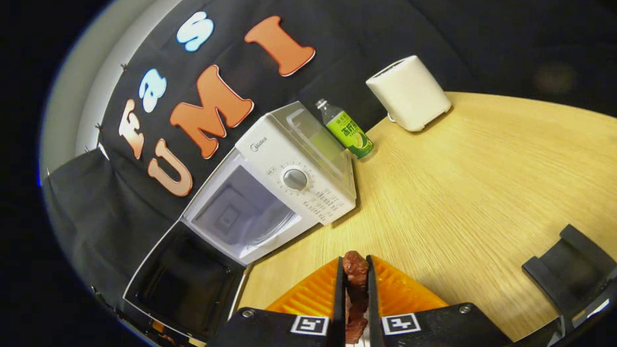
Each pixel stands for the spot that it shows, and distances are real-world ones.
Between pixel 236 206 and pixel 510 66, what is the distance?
3.646 ft

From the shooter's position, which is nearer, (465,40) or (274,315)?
(274,315)

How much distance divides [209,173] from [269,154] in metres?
0.694

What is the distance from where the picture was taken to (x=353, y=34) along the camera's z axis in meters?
0.598

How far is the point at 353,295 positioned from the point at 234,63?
87.8cm

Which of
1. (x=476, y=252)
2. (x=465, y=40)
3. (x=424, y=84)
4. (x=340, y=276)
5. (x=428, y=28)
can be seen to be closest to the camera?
(x=340, y=276)

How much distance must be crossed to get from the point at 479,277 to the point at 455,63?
834 mm

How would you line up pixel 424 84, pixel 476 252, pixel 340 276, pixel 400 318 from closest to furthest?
pixel 400 318, pixel 340 276, pixel 476 252, pixel 424 84

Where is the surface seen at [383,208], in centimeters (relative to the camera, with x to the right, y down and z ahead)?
(12.4, 6.9, 33.8)

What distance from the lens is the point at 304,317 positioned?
2.66 inches

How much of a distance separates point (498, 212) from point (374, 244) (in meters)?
0.182

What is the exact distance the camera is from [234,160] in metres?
0.392

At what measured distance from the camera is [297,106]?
1.644 ft

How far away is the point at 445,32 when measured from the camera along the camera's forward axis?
47.7cm

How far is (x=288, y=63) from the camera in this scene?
680mm

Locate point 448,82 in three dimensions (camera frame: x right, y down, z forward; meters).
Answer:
(0.516, -0.397, 0.607)

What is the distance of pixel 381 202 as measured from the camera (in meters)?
0.356

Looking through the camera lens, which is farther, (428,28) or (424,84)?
(428,28)

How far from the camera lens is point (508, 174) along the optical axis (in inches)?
6.74

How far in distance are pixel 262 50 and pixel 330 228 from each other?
2.398 ft

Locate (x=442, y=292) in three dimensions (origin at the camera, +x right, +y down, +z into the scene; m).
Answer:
(0.121, 0.137, 0.144)

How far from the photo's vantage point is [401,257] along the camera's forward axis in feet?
0.749

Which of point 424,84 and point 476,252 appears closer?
point 476,252
